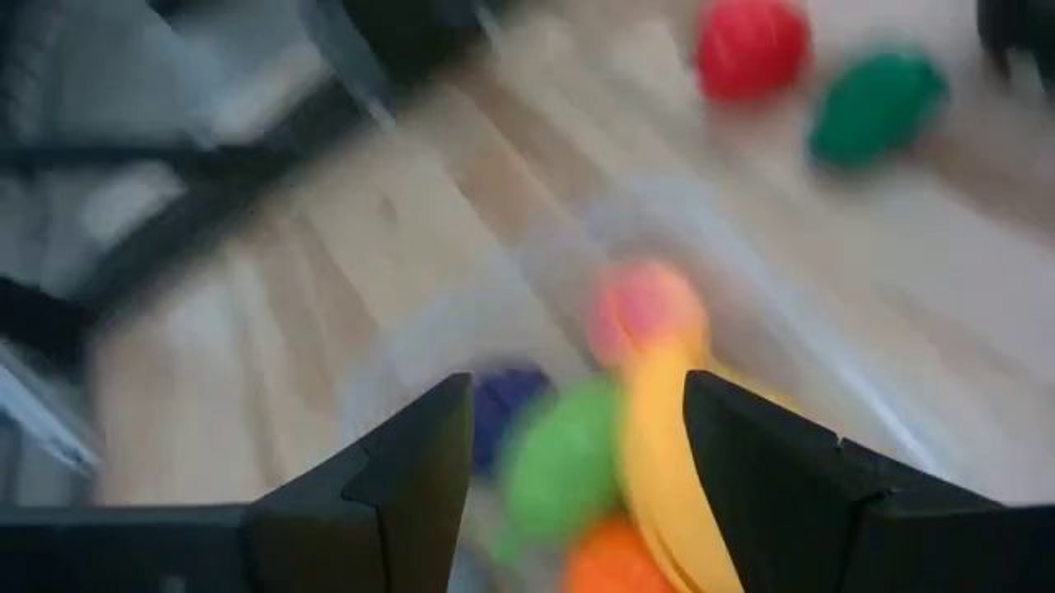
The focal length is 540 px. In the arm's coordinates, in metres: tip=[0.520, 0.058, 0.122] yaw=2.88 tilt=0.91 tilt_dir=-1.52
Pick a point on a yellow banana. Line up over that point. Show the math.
Yellow banana: pixel (656, 453)
Spot straight below the gripper: (649, 463)
Offset right in the image ≈ 0.002 m
Offset up in the image ≈ 0.003 m
Image right, in the arm's axes = (cos(yaw), sin(yaw)) = (cos(2.88), sin(2.88)) = (-0.966, 0.259)
Image up, in the arm's axes = (-sin(yaw), cos(yaw)) = (-0.259, -0.966)
Move = offset right × image right + offset up × image up = 0.002 × (-0.966, 0.259) + 0.003 × (-0.259, -0.966) = (-0.003, -0.002) m
New position = tip + move = (0.520, 0.058) + (-0.003, -0.002) = (0.517, 0.056) m
Distance to move = √((-0.003)² + (-0.002)²) = 0.004 m
Already lined up (within 0.02 m)? 0.004 < 0.02, so yes
